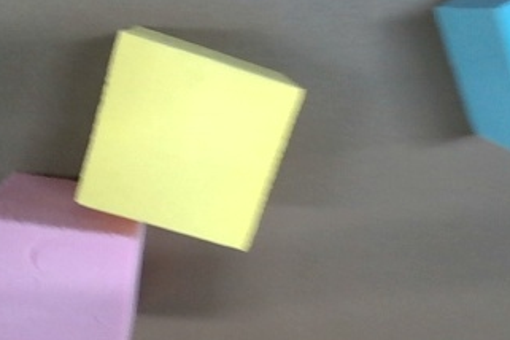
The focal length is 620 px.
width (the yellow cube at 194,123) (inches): 2.5
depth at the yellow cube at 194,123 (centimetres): 20.3
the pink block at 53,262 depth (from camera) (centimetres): 22.1
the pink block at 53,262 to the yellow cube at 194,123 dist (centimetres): 7.2
